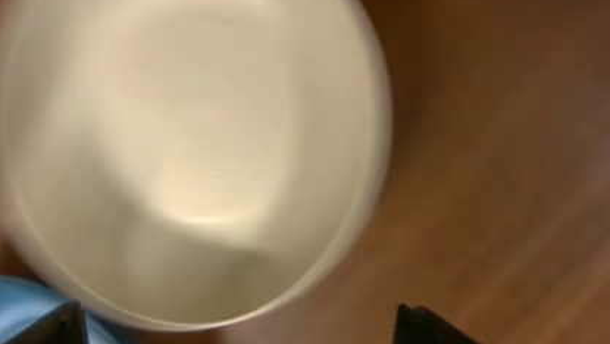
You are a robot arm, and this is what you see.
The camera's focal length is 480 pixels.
Along the camera's viewing axis, the point at [385, 208] is 25.2cm out.
In this image, the depth of the point at [559, 193] is roughly 23.9cm.
The depth of the point at [506, 218] is 24.4cm.
The image puts the point at [362, 2] at a depth of 24.1cm.
From the lens, the point at [175, 53] is about 25.9cm away.
The distance from the camera to the point at [125, 131] is 26.9cm.
